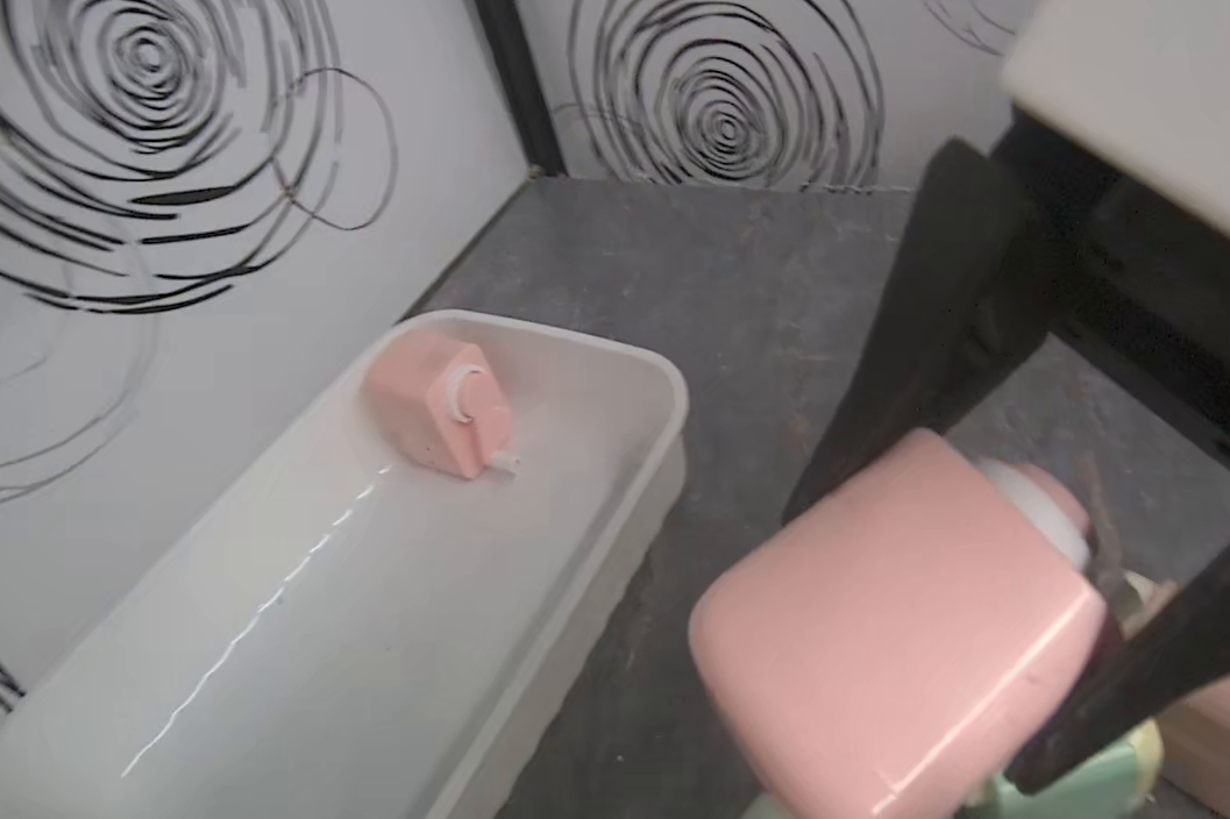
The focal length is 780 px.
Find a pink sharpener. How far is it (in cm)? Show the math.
Location: (896, 638)
Edges: (755, 768), (1066, 492)
Size in pixels = sqrt((1066 - 755)^2 + (768 - 492)^2) = 416 px
Actual size ≈ 7.3 cm
Depth = focal length * actual size / size in pixels = 780 * 7.3 / 416 = 13.7 cm
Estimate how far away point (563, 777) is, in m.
0.389
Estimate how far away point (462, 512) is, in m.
0.509
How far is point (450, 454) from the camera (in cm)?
50.5
